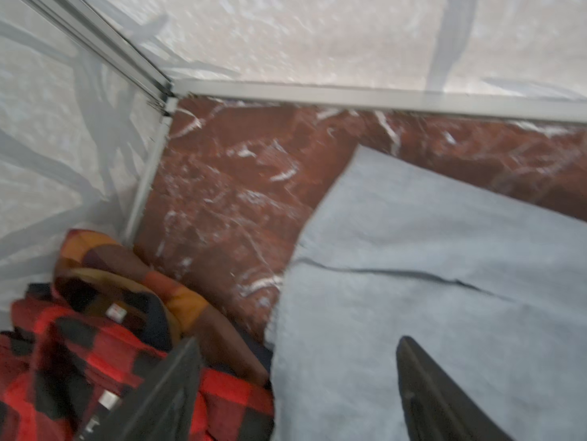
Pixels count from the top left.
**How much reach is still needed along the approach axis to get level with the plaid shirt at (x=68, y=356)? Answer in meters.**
Looks like 0.090m.

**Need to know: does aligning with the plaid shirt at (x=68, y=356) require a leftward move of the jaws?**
Yep.

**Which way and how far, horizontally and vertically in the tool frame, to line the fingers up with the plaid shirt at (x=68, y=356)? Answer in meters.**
You'd move 0.193m to the left and 0.127m down.

